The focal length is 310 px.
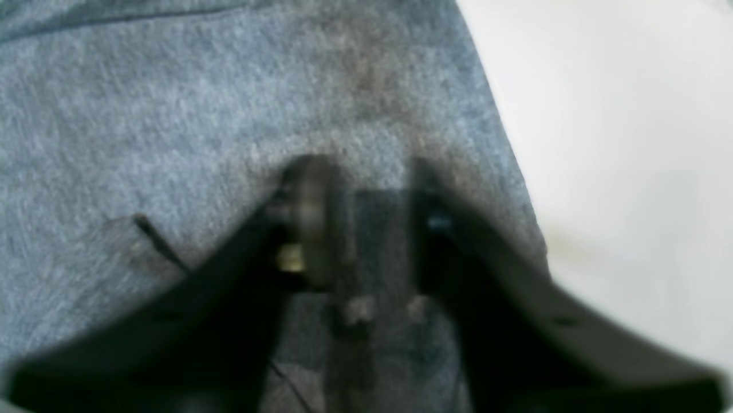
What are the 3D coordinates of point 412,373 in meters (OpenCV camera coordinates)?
(0.017, 0.064, 0.120)

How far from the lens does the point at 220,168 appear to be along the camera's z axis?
114mm

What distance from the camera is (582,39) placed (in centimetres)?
12.5

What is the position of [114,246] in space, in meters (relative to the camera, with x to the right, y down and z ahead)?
(-0.094, 0.015, 0.116)

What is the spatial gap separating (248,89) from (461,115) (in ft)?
0.272

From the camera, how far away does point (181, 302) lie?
0.061m

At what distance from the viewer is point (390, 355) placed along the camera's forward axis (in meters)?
0.119

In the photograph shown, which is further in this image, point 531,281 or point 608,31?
point 608,31

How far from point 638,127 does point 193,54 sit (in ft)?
0.603

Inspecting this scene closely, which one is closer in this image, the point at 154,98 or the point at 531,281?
the point at 531,281

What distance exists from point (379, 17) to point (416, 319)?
117 mm

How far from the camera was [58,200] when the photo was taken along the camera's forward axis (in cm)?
12.9

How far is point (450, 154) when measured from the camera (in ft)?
0.374

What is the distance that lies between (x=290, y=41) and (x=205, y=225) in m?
0.078

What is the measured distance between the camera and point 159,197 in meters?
0.115

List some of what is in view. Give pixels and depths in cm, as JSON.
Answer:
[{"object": "fabric", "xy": [172, 114], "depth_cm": 12.4}]

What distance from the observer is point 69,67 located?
12.2 centimetres
